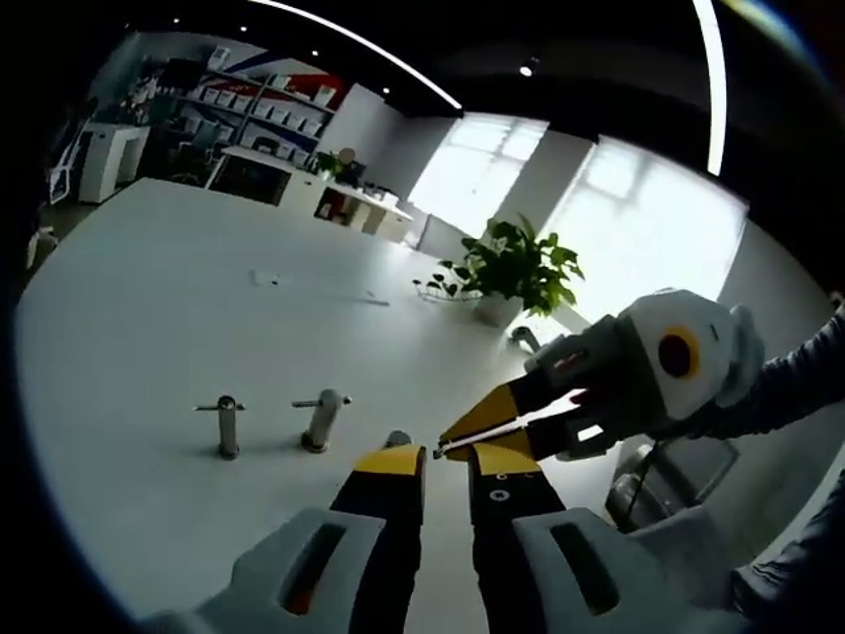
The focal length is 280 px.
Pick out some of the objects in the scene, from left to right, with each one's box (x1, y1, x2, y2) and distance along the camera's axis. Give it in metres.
white desk: [206, 147, 413, 243], 2.331 m
small white object: [269, 107, 289, 124], 3.109 m
white cabinet: [279, 170, 325, 217], 2.326 m
green potted plant: [316, 152, 345, 180], 2.664 m
green potted plant: [413, 217, 584, 326], 0.814 m

